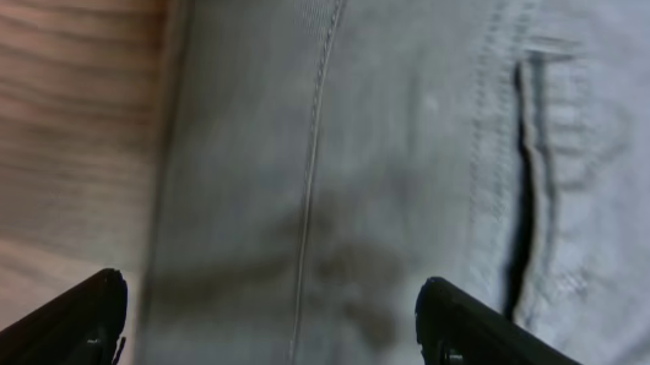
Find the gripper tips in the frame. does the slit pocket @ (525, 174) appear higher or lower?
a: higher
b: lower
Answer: a
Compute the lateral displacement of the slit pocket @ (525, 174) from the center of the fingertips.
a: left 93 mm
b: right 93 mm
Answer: b
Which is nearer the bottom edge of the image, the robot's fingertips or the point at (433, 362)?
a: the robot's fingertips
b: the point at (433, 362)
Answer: b
